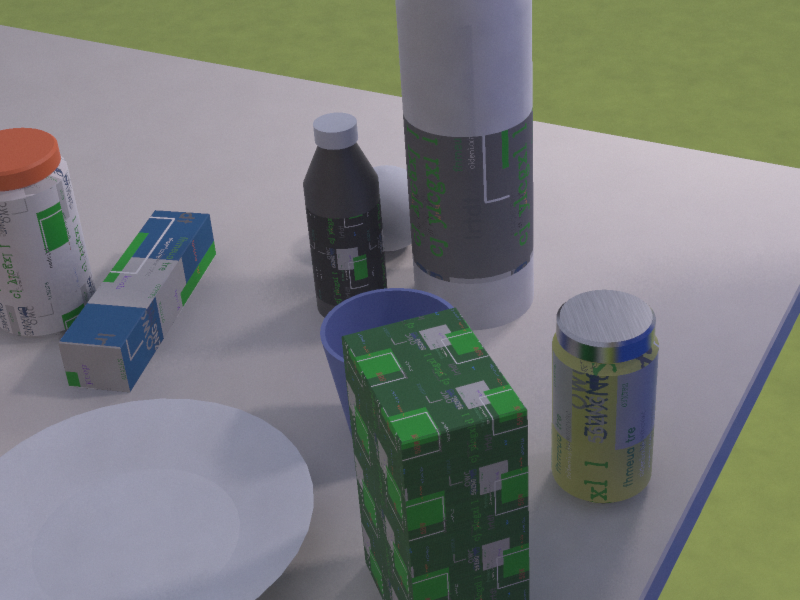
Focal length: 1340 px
Question: What's the depth to the jar at (x=604, y=395)? (in centimeters)
Answer: 75.3cm.

Question: Does the camera see the point at (x=135, y=328) from a shorter distance than the point at (x=557, y=456)? Write 1 for yes and 0 for no.
Answer: 0

Question: Which of the bottle at (x=343, y=215) and the point at (x=458, y=544) is at the front, depth-wise?
Answer: The point at (x=458, y=544).

Question: Which of the box at (x=138, y=302) or the point at (x=358, y=396) is the shorter distance from the camera?
Answer: The point at (x=358, y=396).

Question: How do the point at (x=27, y=563) and the point at (x=319, y=11) compare, which is closer to the camera?
Answer: The point at (x=27, y=563).

